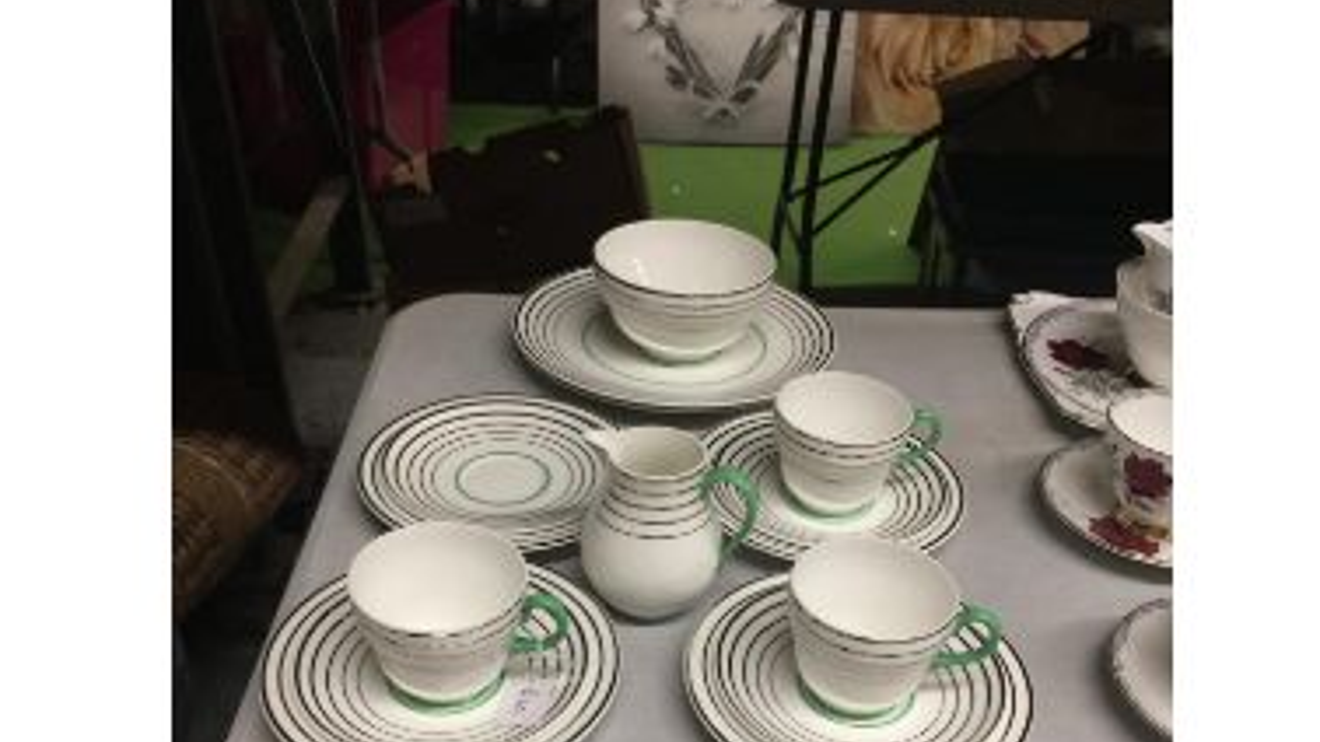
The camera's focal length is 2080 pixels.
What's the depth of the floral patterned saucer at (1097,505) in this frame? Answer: Close to 103.8cm.
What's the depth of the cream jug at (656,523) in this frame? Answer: Close to 92.6cm.
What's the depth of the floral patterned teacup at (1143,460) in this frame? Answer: Close to 99.8cm.
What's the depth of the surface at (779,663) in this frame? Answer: Close to 92.6cm.
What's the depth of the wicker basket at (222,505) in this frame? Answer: Close to 139.7cm.
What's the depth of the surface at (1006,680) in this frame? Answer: Close to 91.8cm.
